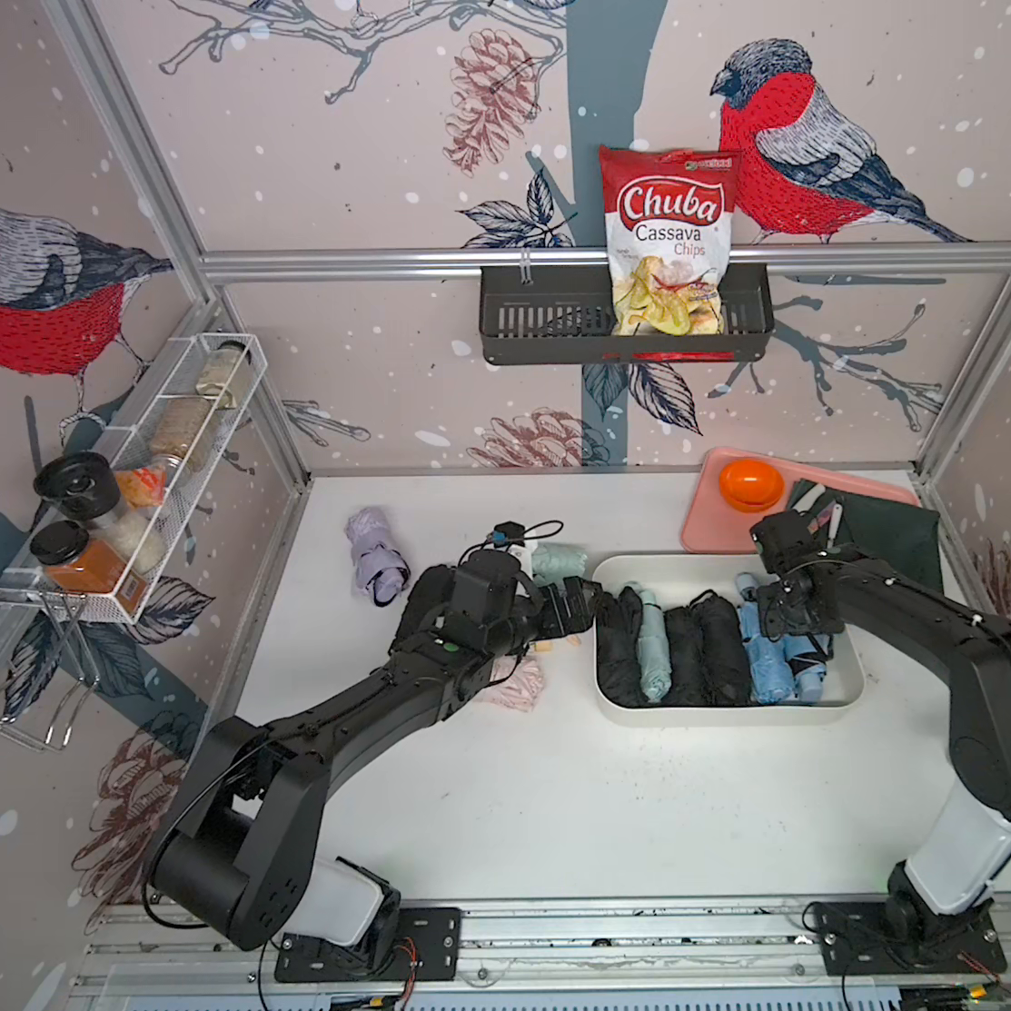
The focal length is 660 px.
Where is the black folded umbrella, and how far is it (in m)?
(692, 660), 0.924 m
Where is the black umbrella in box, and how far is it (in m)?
(617, 649), 0.926 m
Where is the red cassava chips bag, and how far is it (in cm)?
(670, 212), 82.7 cm
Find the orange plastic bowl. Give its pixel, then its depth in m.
(746, 487), 1.150 m
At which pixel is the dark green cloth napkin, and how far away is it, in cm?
(907, 538), 110.5 cm
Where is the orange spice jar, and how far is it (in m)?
(73, 561), 0.605 m
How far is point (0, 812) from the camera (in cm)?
65.8
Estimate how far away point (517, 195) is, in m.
0.913
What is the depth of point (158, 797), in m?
0.876
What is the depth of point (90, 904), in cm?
76.1
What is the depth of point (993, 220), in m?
0.930
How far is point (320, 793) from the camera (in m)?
0.442
